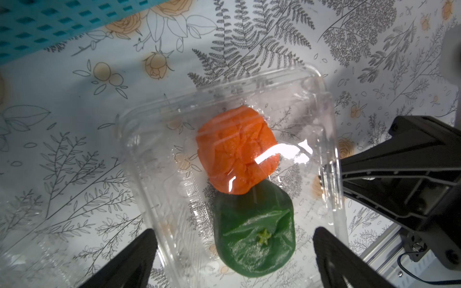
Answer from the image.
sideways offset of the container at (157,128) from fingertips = 6.4 centimetres left
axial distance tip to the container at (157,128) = 6.7 centimetres
